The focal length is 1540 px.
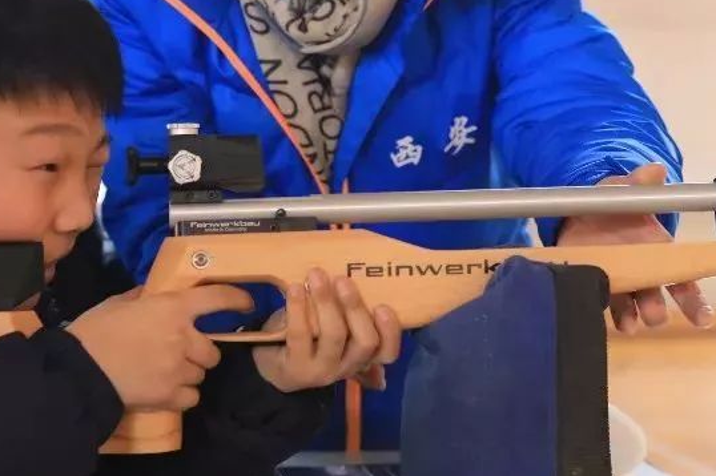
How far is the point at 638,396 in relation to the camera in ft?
19.1

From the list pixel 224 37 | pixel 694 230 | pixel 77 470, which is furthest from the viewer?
pixel 694 230

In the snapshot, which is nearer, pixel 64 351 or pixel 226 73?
pixel 64 351

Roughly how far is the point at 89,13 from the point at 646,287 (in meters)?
0.53

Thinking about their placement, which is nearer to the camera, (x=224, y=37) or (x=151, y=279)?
(x=151, y=279)

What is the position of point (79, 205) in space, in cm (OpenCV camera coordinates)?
(-23, -3, 129)

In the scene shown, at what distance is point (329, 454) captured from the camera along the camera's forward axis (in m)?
1.79

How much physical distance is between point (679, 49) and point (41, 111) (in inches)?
255

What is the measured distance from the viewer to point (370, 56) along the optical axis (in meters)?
1.84

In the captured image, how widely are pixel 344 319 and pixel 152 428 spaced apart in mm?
182

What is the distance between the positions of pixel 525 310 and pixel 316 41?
28.6 inches

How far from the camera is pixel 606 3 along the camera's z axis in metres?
7.39

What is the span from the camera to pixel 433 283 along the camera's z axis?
125 cm

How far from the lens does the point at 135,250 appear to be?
1793mm

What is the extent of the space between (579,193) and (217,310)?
32 cm

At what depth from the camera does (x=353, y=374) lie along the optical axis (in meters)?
1.31

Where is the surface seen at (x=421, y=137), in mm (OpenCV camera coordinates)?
(76, -122, 1859)

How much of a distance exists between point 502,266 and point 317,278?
149 mm

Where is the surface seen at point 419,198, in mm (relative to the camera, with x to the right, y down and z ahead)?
(51, -33, 1285)

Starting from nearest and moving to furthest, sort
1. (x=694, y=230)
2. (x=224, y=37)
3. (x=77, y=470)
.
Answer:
(x=77, y=470), (x=224, y=37), (x=694, y=230)

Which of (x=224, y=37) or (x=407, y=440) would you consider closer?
(x=407, y=440)

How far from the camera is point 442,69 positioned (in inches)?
73.3

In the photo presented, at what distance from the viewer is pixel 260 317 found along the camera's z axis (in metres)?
1.65
